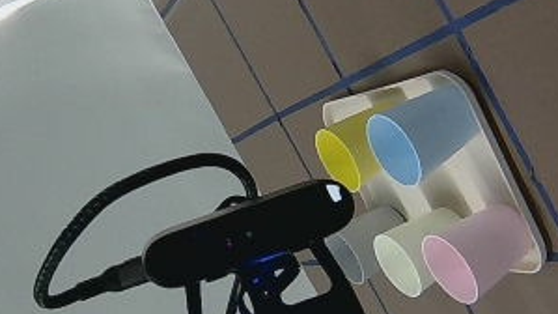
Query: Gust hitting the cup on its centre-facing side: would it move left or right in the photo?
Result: Right.
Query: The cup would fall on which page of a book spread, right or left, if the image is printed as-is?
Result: Right.
